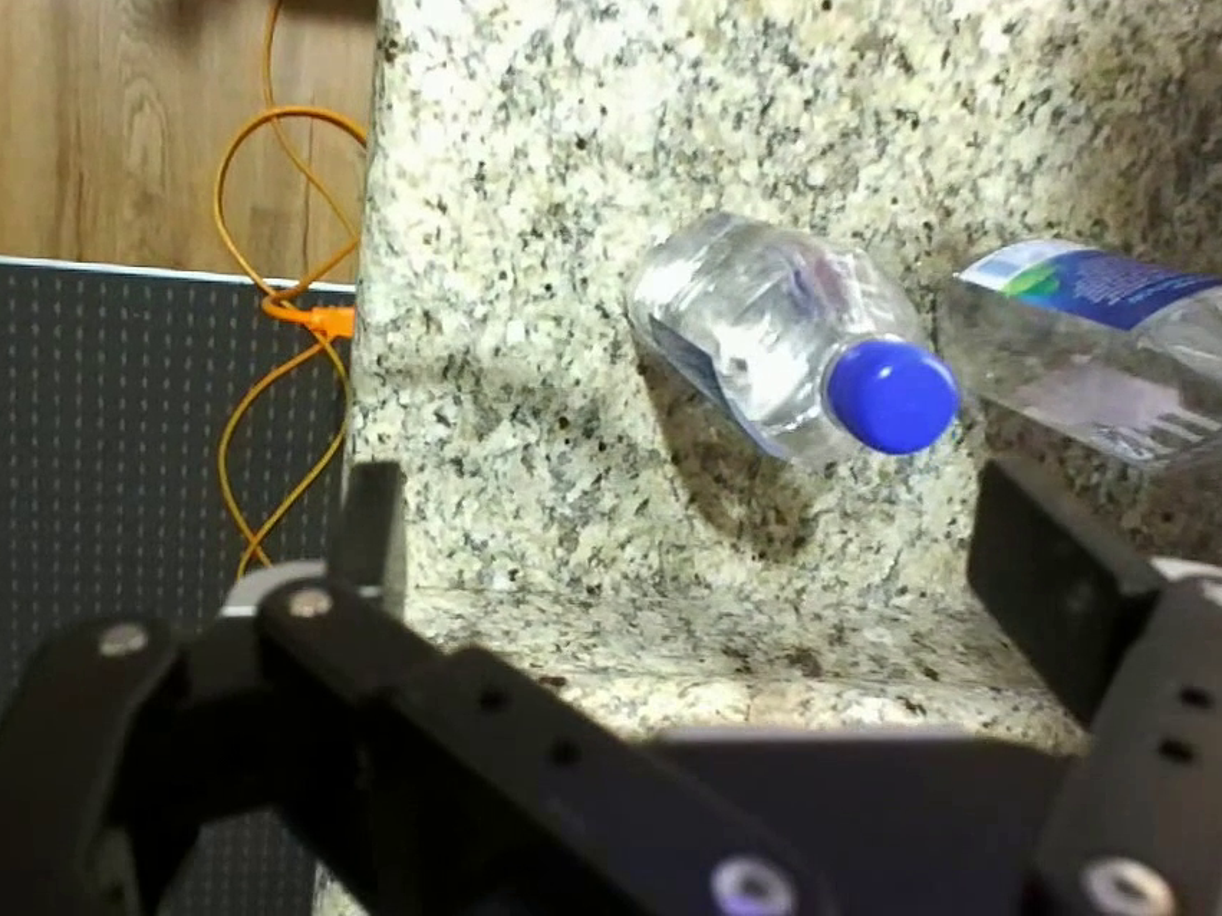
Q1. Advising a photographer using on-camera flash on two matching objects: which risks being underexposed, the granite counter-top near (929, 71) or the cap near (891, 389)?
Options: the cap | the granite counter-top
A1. the granite counter-top

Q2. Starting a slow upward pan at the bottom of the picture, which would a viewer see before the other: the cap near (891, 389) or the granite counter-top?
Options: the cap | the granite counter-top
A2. the cap

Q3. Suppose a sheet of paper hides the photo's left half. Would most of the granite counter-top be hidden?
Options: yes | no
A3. no

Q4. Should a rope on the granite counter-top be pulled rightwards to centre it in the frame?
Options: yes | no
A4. no

